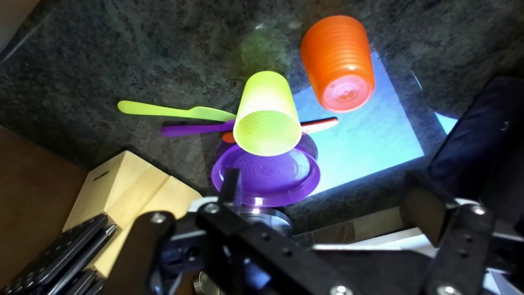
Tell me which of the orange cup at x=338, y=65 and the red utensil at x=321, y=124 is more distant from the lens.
the red utensil
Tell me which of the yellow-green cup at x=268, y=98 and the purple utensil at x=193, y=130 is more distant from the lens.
the purple utensil
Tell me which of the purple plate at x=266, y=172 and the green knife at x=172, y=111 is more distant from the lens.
the purple plate
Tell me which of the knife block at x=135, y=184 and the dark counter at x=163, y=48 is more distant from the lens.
the knife block
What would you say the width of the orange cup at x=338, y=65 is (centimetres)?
6.6 cm
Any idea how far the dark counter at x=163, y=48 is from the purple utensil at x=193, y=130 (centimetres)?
13.0 cm
